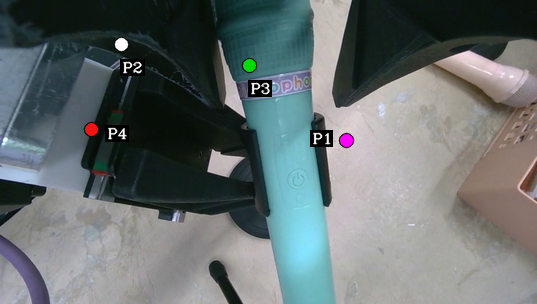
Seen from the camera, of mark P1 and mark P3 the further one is mark P1.
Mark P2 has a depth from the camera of 6.8 centimetres.
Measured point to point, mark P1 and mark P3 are 29.0 centimetres apart.
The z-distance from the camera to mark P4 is 12.1 centimetres.
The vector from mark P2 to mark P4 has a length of 6.9 centimetres.
